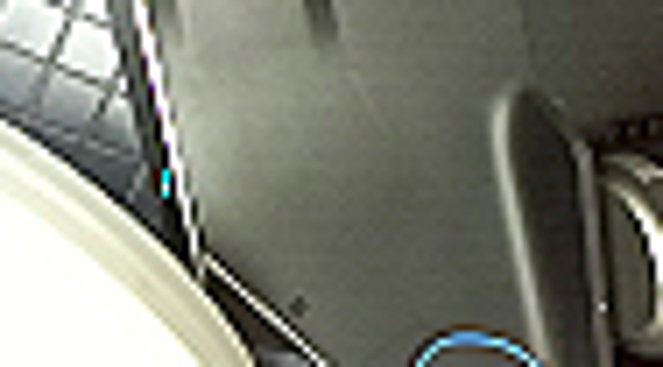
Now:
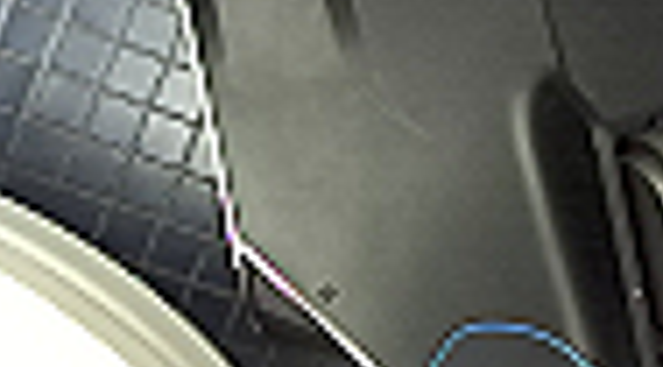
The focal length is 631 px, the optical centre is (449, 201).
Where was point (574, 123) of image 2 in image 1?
[553, 138]
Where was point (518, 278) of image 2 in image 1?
[487, 289]
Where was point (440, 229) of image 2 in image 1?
[415, 240]
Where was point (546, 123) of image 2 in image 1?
[523, 137]
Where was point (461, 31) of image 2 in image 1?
[443, 35]
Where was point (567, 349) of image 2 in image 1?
[534, 363]
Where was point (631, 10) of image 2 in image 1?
[594, 19]
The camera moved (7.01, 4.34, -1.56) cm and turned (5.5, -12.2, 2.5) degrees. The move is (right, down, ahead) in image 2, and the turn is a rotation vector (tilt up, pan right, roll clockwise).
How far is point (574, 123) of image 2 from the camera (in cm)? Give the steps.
In image 1: (553, 138)
Lens distortion: small
Corrected for the turn = (553, 138) rotated by (-5.5, 12.2, -2.5) degrees = (696, 189)
Parallax in x = 696 - 574 = 122 px
Pixels from centre = 696 - 449 = 247 px
Depth = (focal length * move right - pixels from centre * move ahead) / parallax = (631 * 7.01 - 247 * (-1.56)) / 122 = (4423.31 - (-385.32)) / 122 = 4808.63 / 122 = 39.4 cm
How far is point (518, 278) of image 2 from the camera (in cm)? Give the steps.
In image 1: (487, 289)
Lens distortion: small
Corrected for the turn = (487, 289) rotated by (-5.5, 12.2, -2.5) degrees = (633, 352)
Parallax in x = 633 - 518 = 115 px
Pixels from centre = 633 - 449 = 184 px
Depth = (focal length * move right - pixels from centre * move ahead) / parallax = (631 * 7.01 - 184 * (-1.56)) / 115 = (4423.31 - (-287.04)) / 115 = 4710.35 / 115 = 41.0 cm
